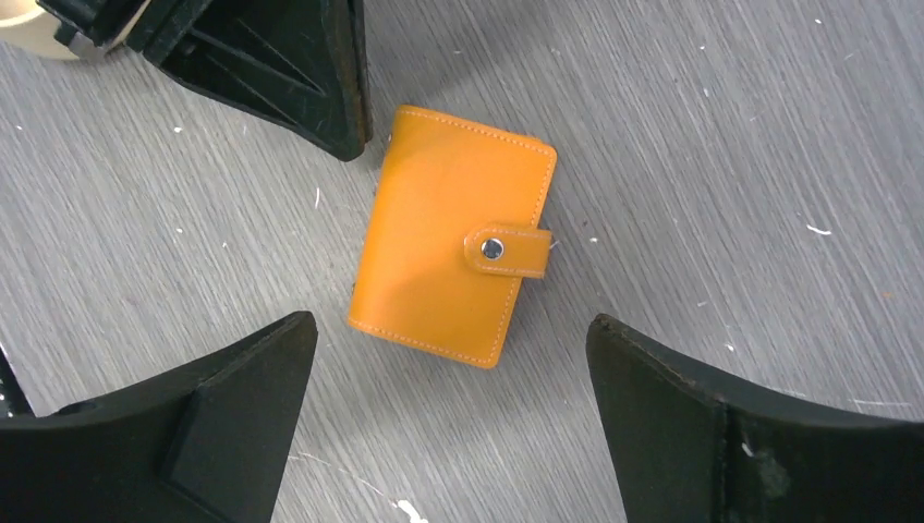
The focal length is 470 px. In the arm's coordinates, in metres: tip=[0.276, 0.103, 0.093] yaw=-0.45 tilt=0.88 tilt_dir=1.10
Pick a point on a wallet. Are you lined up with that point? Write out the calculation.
Wallet: pixel (457, 244)
Where the gripper would land, going straight down: (444, 309)
Offset right in the image ≈ 0.005 m
Offset up in the image ≈ 0.029 m
Image right, in the arm's axes = (cos(yaw), sin(yaw)) = (cos(-0.45), sin(-0.45)) = (0.900, -0.435)
Image up, in the arm's axes = (-sin(yaw), cos(yaw)) = (0.435, 0.900)
Move = offset right × image right + offset up × image up = 0.005 × (0.900, -0.435) + 0.029 × (0.435, 0.900) = (0.017, 0.024) m
Goal = tip + move = (0.276, 0.103) + (0.017, 0.024) = (0.293, 0.127) m
Distance to move = √(0.017² + 0.024²) = 0.029 m
Lined up (within 0.02 m)? 0.029 ≥ 0.02, so no
